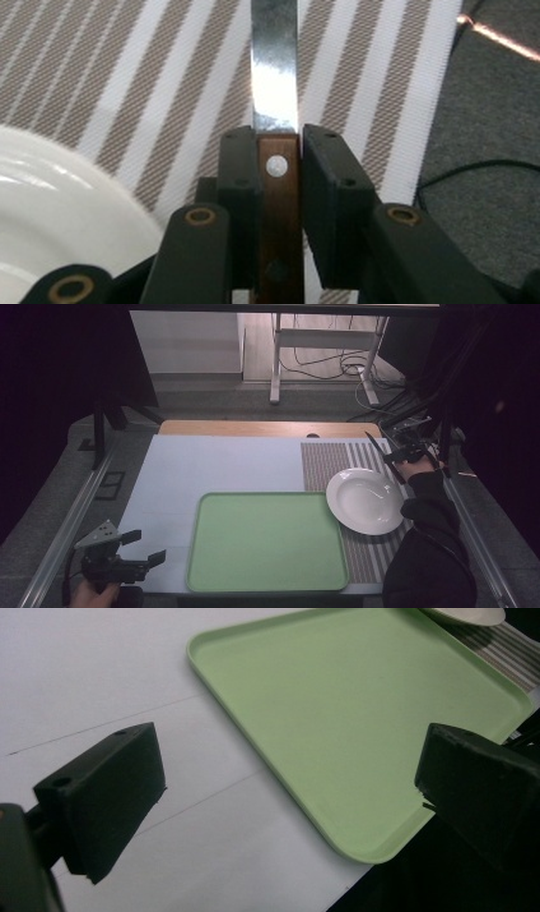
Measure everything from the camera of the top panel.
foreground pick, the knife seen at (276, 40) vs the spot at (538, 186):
the knife seen at (276, 40)
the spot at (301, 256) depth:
0.093 meters
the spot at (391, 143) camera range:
0.172 meters
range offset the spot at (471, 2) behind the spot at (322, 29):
0.802 meters
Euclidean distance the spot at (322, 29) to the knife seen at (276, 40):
0.091 meters
